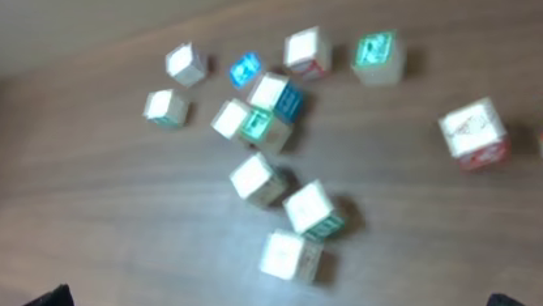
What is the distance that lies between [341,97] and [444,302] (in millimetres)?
189

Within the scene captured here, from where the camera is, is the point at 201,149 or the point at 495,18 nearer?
the point at 495,18

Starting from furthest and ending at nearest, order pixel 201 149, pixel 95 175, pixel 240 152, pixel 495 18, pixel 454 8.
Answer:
pixel 95 175 → pixel 201 149 → pixel 240 152 → pixel 454 8 → pixel 495 18

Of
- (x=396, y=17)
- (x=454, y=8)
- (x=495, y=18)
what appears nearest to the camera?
(x=495, y=18)

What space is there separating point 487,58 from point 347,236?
172 millimetres

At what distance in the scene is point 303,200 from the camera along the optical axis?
324 millimetres

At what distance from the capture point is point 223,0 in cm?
52.6

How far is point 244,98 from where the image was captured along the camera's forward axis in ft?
1.472

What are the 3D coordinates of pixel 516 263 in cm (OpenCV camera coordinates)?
(15.1, 6.8, 25.6)

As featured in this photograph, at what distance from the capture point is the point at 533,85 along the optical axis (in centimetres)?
29.1

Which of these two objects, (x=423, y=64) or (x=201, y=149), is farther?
(x=201, y=149)

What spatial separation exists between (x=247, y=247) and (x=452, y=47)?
0.239 metres

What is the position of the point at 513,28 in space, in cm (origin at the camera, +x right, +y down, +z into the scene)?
(18.3, -9.4, 31.5)

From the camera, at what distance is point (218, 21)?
53.2cm

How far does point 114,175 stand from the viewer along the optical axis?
529 mm

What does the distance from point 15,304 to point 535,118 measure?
608mm

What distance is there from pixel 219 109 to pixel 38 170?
1.153 ft

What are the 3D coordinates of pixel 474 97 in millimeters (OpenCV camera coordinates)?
(151, -41, 311)

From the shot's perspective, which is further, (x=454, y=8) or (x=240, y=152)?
(x=240, y=152)

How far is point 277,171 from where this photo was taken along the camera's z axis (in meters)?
0.376

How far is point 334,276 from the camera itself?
318mm

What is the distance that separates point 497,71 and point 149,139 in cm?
37.9

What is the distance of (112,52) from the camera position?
0.657 meters
